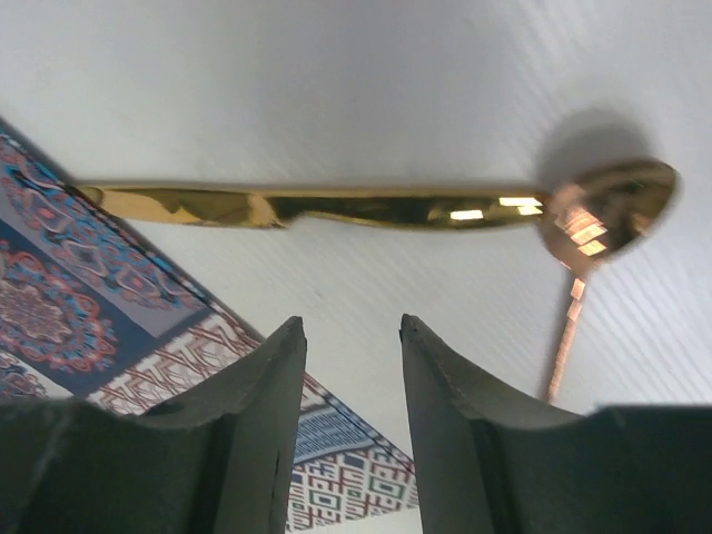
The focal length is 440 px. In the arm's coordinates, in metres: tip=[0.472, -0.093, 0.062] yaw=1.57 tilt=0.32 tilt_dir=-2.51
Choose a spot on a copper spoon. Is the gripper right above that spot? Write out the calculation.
Copper spoon: at (609, 208)
Where the gripper would land: (374, 252)
Offset right in the image ≈ 0.079 m
Offset up in the image ≈ 0.036 m
Image right, in the arm's axes = (cos(yaw), sin(yaw)) = (cos(1.57), sin(1.57)) = (0.001, 1.000)
Image up, in the arm's axes = (-sin(yaw), cos(yaw)) = (-1.000, 0.001)
Move = offset right × image right + offset up × image up = 0.079 × (0.001, 1.000) + 0.036 × (-1.000, 0.001) = (-0.036, 0.079) m
Goal = tip + move = (0.472, -0.093) + (-0.036, 0.079) = (0.436, -0.014) m
Distance to move = √((-0.036)² + 0.079²) = 0.087 m
Lined up (within 0.02 m)? 0.087 ≥ 0.02, so no
